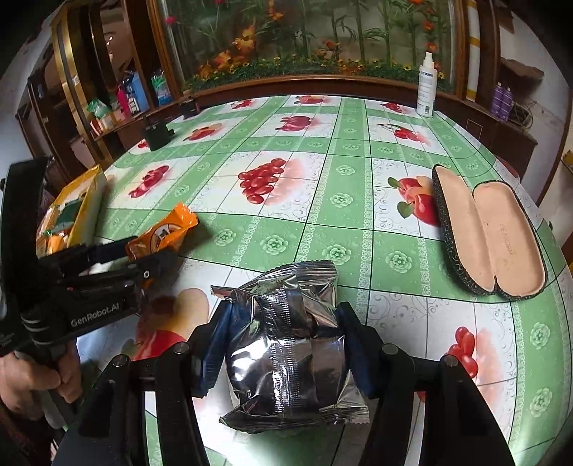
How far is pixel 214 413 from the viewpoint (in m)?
0.105

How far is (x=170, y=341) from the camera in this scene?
0.456 feet

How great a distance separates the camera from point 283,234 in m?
0.191

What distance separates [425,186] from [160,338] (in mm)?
305

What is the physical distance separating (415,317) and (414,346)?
22 mm

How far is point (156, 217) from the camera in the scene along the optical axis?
0.776 ft

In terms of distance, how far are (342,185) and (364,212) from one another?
0.047 m

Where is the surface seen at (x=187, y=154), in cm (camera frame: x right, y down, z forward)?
(-17.2, -16.7, 34.5)

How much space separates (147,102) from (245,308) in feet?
6.020

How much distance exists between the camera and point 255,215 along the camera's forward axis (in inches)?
8.30

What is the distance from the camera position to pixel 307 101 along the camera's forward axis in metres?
0.463

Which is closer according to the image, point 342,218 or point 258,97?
point 342,218

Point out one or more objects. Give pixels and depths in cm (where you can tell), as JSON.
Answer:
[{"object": "silver foil packet", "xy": [290, 344], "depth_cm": 8.7}, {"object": "open glasses case", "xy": [491, 233]}]

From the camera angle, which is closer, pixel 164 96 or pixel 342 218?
pixel 342 218

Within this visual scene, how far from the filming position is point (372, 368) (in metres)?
0.068

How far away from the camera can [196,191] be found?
0.845 ft

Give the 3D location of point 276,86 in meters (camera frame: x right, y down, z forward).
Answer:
(-0.038, -0.904, 0.995)

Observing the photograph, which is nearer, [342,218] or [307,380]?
[307,380]
